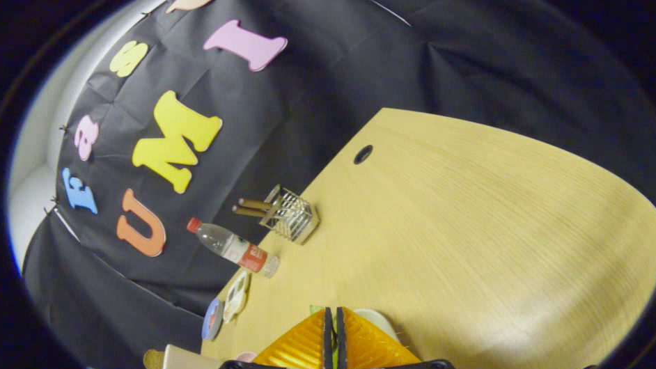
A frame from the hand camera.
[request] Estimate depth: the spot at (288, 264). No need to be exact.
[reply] 43 cm
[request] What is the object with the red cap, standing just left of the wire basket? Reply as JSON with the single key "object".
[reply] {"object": "plastic bottle"}
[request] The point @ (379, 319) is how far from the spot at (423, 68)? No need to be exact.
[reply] 84 cm
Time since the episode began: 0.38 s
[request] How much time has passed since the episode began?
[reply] 0.38 s
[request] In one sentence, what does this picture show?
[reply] It shows a gripper with orange-yellow fingers over a light wooden table holding a few items, in front of a black cloth with colourful letters on it.
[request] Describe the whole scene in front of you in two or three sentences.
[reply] A light wooden table appears tilted in a wide fisheye view, with a plastic bottle, a metal wire basket holding wooden-handled items and a few other small things along its left side. Behind it hangs a black cloth decorated with large colourful letters. The orange-yellow fingers of your gripper reach in at the bottom of the view.
